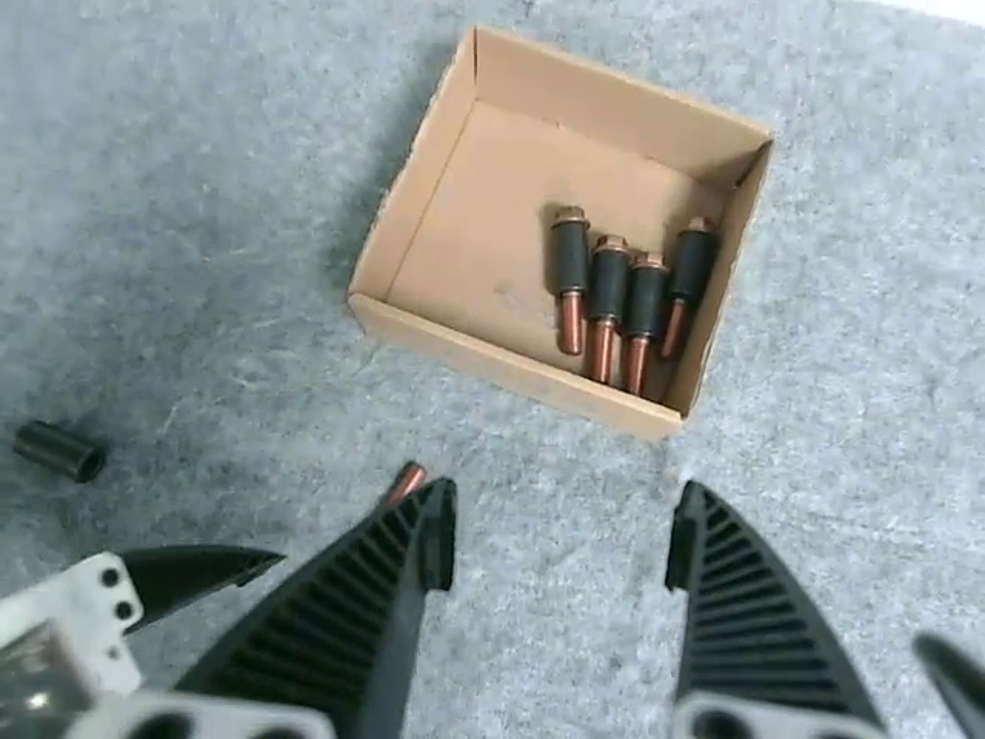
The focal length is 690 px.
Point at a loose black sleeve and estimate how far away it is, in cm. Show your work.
Location: (59, 450)
Opposite edges: (16, 432), (101, 467)
Size in the image = √((101 - 16)² + (467 - 432)²) = 92 px
Physical size ≈ 4.0 cm
Depth = focal length × physical size / size in the image = 690 × 4.0 / 92 = 30.0 cm
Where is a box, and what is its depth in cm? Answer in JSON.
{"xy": [416, 231], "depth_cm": 35.8}
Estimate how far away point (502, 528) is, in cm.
32.3
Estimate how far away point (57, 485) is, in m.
0.321
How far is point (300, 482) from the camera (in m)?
0.325
